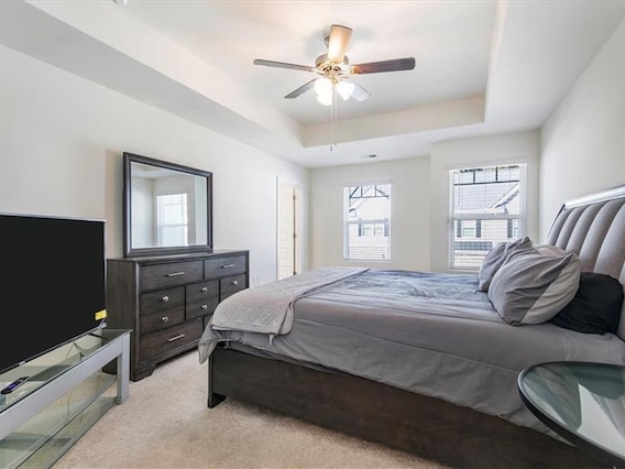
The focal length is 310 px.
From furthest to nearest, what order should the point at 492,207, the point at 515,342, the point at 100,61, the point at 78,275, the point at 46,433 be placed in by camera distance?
1. the point at 492,207
2. the point at 100,61
3. the point at 78,275
4. the point at 46,433
5. the point at 515,342

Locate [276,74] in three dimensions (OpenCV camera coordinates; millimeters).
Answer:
(-366, -1616, 3169)

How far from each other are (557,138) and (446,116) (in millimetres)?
1172

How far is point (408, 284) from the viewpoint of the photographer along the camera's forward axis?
2.48 m

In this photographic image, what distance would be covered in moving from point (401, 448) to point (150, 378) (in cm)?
196

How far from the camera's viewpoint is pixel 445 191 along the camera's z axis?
4593 mm

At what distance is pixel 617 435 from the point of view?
798 millimetres

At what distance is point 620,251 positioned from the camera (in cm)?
158

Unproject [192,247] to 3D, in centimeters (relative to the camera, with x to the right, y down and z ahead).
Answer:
(-135, 14, 347)

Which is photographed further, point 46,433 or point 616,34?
point 616,34

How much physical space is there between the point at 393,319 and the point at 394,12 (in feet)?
7.13

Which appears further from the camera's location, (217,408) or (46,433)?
(217,408)

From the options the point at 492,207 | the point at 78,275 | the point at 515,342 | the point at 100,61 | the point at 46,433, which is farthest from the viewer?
the point at 492,207

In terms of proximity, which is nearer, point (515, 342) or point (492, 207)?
point (515, 342)

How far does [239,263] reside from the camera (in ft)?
11.6

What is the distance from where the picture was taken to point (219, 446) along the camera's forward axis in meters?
1.67

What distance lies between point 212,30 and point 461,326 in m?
2.71

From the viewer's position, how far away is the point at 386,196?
5.82 m

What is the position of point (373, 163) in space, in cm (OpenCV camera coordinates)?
(112, -131, 584)

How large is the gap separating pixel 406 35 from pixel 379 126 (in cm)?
172

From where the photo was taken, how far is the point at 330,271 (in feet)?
10.1

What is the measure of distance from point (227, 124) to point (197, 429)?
10.2ft

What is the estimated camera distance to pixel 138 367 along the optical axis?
2429 mm
